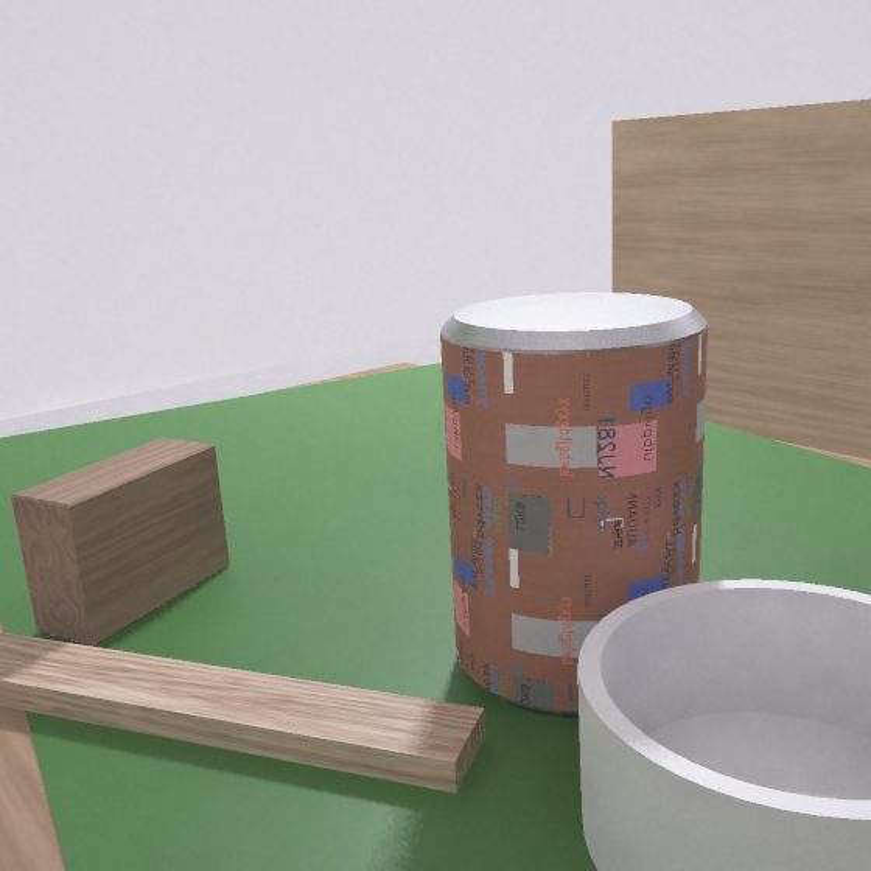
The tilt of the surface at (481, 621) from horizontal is 90°.
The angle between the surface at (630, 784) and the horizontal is 89°.
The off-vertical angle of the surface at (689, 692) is 1°.
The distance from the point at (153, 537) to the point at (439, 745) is 148 mm.
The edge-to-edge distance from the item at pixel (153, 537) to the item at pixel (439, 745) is 12 mm.
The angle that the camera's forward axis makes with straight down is 74°.
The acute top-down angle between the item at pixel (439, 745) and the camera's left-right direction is 20°.
